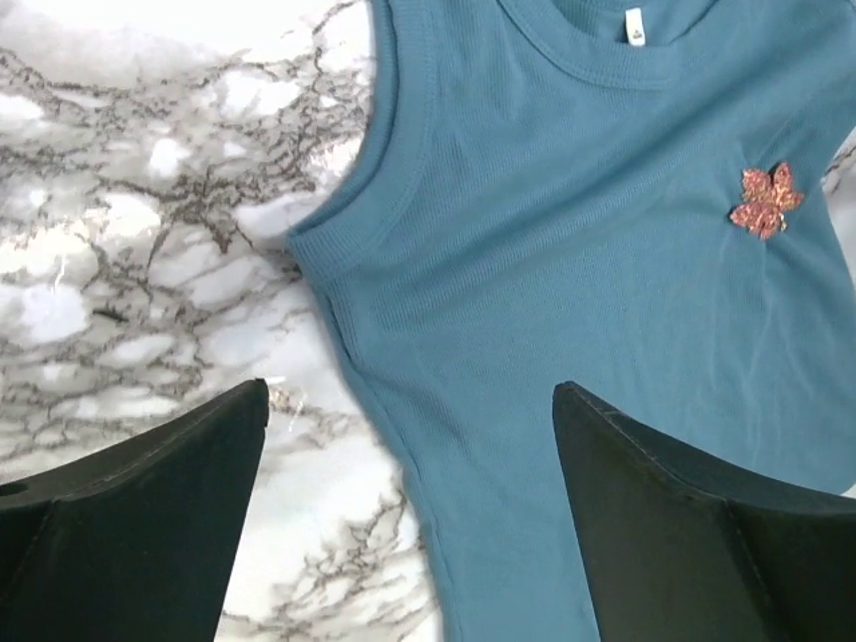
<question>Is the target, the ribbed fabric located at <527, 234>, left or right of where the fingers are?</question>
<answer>right</answer>
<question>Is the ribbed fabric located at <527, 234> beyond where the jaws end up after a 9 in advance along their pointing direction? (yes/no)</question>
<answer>no</answer>
